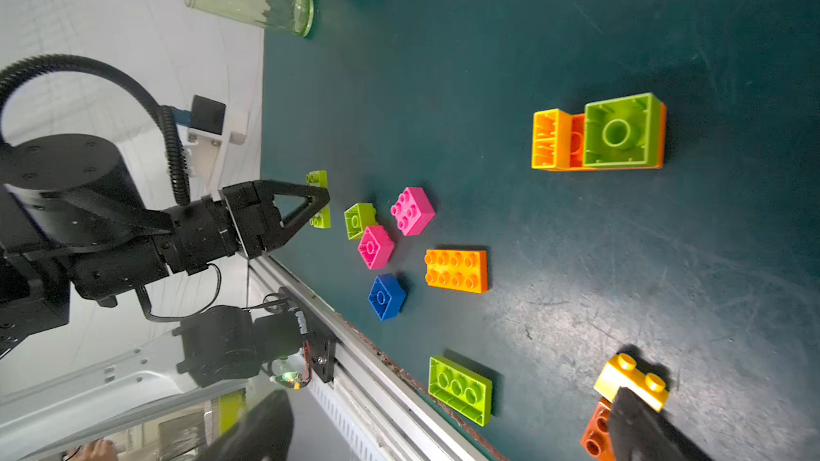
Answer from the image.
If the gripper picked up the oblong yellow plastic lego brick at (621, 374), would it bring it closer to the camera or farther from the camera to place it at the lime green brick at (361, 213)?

farther

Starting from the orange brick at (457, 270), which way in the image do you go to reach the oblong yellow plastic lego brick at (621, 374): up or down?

down

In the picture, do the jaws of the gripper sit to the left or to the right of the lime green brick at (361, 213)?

right

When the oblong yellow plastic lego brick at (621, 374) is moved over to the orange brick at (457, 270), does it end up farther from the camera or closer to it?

farther

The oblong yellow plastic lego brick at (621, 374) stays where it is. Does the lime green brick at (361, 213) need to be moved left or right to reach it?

right

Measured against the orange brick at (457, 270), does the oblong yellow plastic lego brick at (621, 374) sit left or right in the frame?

right

